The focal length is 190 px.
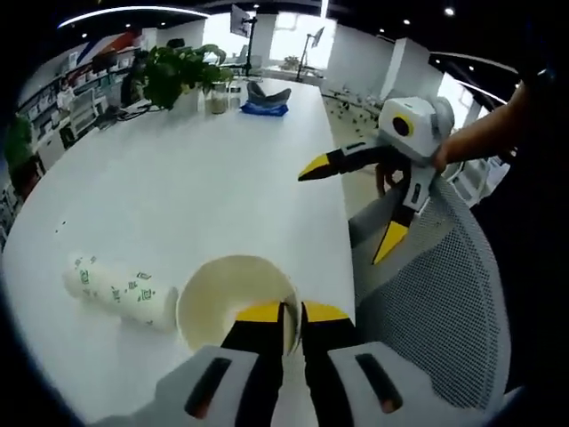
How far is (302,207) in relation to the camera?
0.328m

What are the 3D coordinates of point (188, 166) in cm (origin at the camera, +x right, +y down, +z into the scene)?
(-21.8, -10.0, 35.8)

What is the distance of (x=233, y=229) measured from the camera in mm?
273

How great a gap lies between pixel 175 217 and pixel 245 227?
0.120 m

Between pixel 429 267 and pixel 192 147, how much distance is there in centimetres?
54.0

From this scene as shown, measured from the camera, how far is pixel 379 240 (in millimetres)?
270

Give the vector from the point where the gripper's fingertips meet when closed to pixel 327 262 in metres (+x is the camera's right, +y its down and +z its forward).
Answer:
(0.059, 0.021, 0.137)

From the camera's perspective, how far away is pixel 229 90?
1.922ft

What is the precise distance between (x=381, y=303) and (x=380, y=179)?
0.592 ft

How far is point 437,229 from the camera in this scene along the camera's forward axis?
0.635 feet

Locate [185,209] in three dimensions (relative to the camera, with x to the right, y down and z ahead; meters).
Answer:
(-0.172, -0.006, 0.281)

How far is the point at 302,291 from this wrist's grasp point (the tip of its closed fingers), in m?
0.115

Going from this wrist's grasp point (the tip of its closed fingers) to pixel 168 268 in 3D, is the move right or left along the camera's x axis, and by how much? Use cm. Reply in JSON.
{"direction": "left", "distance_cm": 15.9}

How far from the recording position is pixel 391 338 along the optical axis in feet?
0.576

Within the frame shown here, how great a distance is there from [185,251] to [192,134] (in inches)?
15.25

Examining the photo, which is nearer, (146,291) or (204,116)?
(146,291)

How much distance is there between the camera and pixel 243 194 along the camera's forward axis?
32.6 cm

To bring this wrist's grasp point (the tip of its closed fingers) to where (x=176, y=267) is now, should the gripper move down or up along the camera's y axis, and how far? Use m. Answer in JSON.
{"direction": "down", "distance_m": 0.022}

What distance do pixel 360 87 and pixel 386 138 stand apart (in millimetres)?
4880

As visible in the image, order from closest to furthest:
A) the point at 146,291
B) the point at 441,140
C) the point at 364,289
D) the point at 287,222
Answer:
the point at 146,291 → the point at 441,140 → the point at 364,289 → the point at 287,222

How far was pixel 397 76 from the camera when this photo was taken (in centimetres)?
301.0

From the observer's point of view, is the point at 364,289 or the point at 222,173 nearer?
the point at 364,289

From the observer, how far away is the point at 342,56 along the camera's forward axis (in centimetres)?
329.1

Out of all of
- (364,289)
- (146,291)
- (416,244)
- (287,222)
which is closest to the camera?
(146,291)

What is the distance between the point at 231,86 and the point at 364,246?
2.338 feet

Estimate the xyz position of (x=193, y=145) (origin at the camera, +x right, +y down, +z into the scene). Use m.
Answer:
(-0.246, -0.175, 0.420)

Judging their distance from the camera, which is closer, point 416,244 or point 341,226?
point 416,244
